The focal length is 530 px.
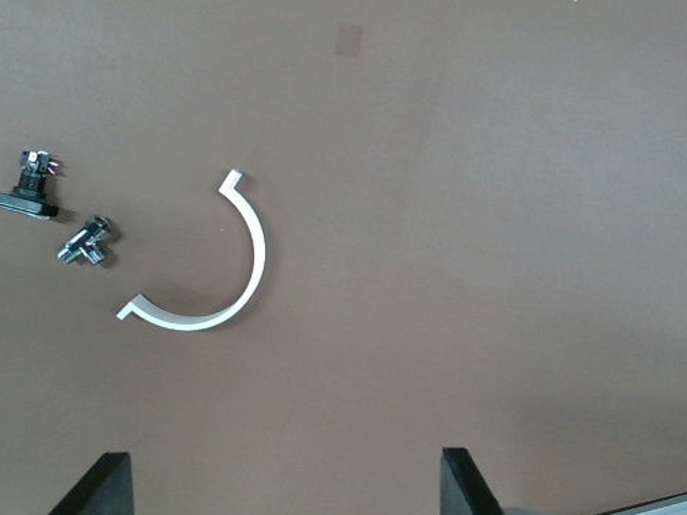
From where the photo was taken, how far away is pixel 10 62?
0.507 meters

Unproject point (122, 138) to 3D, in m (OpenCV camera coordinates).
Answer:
(-0.224, -0.120, 0.521)

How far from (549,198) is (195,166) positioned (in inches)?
14.11

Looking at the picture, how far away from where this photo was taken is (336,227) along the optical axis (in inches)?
21.16

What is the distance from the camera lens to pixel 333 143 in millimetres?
524

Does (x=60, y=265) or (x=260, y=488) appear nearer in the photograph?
(x=60, y=265)

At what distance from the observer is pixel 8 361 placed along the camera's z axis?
0.558 meters

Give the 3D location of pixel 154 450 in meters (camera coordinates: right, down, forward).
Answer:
(-0.212, 0.218, 0.576)

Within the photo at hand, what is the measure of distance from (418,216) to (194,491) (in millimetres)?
397

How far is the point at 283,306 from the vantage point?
0.550 meters

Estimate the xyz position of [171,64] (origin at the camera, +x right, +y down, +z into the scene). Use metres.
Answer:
(-0.170, -0.190, 0.510)

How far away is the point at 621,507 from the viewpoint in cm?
58.7

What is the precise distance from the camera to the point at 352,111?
519 mm

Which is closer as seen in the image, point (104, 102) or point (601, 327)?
point (104, 102)

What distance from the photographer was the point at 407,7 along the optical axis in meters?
0.503

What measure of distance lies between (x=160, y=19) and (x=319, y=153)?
20.2 centimetres

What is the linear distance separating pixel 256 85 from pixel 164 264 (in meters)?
0.205

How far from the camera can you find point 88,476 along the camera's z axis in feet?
0.428

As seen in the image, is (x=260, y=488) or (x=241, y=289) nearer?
(x=241, y=289)

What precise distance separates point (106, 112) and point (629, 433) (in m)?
0.645

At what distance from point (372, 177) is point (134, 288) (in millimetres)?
275
